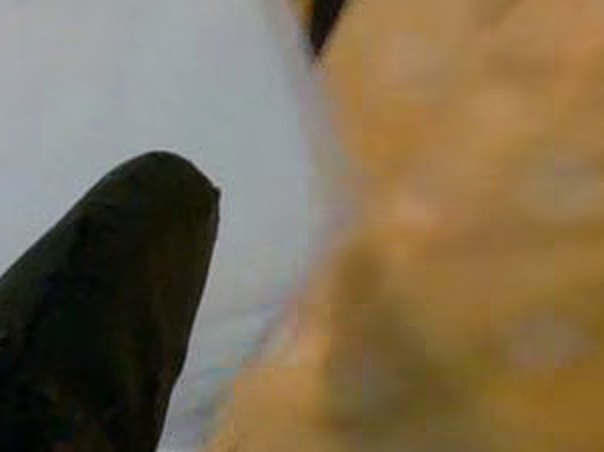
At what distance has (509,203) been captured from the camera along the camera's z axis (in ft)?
0.457

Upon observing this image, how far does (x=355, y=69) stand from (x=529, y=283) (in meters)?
0.054

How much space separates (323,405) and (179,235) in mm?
69

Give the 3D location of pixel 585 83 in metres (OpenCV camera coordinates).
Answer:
(0.049, -0.024, 0.133)

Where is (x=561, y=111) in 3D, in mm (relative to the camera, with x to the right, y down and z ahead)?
(45, -20, 135)

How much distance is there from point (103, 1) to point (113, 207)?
0.115 meters

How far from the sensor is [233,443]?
0.530 ft

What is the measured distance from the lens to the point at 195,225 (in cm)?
10.0

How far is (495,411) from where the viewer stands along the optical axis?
5.62 inches

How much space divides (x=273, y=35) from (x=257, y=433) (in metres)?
0.080

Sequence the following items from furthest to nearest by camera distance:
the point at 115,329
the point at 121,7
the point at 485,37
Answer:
the point at 121,7 > the point at 485,37 > the point at 115,329

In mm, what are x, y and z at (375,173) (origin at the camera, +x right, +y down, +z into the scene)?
(14, -10, 155)

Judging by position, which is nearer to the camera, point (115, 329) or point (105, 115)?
point (115, 329)

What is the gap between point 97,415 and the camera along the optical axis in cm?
7.3

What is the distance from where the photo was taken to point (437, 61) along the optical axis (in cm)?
15.1

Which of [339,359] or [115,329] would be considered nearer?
[115,329]

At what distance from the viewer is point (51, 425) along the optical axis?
0.068m

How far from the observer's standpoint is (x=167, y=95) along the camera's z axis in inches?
7.04

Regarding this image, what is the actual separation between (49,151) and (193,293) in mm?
98

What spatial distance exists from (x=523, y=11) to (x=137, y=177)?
0.267 feet

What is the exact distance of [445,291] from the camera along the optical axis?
144mm

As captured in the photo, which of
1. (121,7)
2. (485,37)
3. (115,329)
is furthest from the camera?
(121,7)
